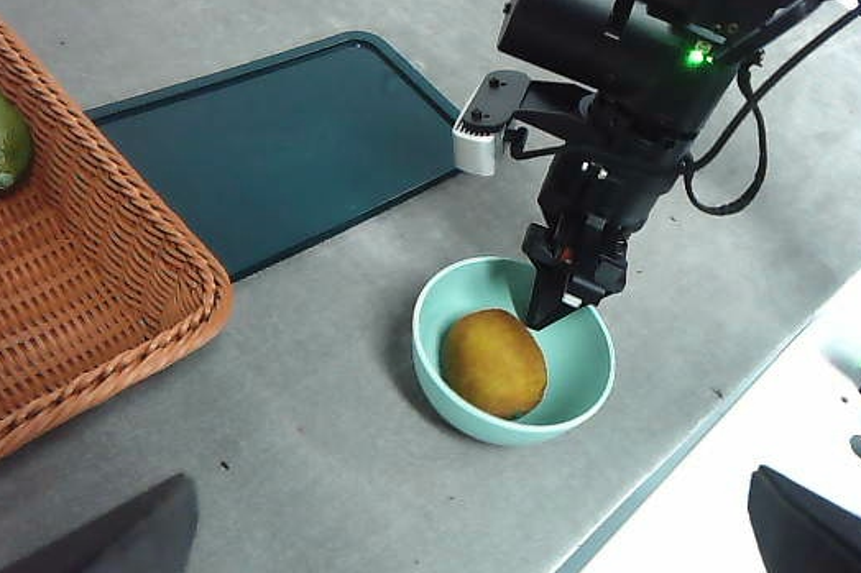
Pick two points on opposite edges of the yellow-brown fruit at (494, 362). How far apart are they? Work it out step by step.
Real size ~ 6.9 cm
Opposite edges: (454, 322), (536, 405)
Size in the image = sqrt((536 - 454)**2 + (405 - 322)**2) = 117 px
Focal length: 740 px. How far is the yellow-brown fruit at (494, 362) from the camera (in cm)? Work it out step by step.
Distance from the camera = focal length * real size / size in the image = 740 * 6.9 / 117 = 43.6 cm
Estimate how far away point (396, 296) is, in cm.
48.9
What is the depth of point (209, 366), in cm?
42.4
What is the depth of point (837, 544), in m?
0.10
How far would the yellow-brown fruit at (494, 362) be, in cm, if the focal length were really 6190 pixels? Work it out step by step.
Distance from the camera = focal length * real size / size in the image = 6190 * 6.9 / 117 = 365.1 cm
